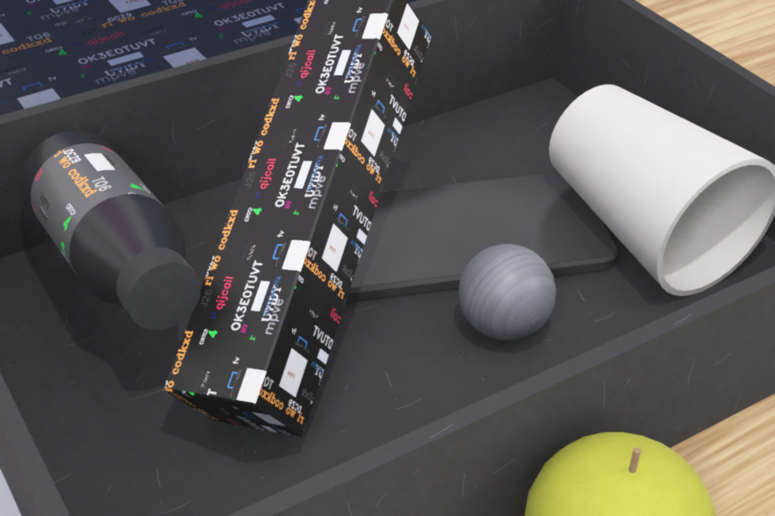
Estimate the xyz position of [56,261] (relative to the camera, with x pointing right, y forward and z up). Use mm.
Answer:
(-159, 550, -2)

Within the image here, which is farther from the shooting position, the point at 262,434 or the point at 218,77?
the point at 218,77

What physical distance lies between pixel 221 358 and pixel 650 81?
299 millimetres

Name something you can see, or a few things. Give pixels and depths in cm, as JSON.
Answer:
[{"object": "phone", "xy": [471, 222], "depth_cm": 56.6}, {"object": "cup", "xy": [658, 181], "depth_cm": 50.5}]

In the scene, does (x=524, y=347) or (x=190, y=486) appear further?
(x=524, y=347)

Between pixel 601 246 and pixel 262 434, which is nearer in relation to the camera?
pixel 262 434

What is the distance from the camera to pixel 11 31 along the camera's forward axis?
2.507 metres

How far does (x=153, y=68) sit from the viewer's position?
240.0cm

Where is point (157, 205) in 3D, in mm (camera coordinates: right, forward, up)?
(-94, 469, 21)

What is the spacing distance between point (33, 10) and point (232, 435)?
2325 millimetres

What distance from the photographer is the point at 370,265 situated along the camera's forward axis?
0.539 metres

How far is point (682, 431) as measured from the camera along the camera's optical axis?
46.8cm

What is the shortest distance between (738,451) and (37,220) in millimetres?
337

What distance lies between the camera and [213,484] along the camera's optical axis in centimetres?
44.8

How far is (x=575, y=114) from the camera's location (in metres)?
0.554

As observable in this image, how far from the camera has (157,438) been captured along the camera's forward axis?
466 mm

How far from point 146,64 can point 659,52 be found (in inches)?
76.78

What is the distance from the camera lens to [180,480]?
1.475 ft
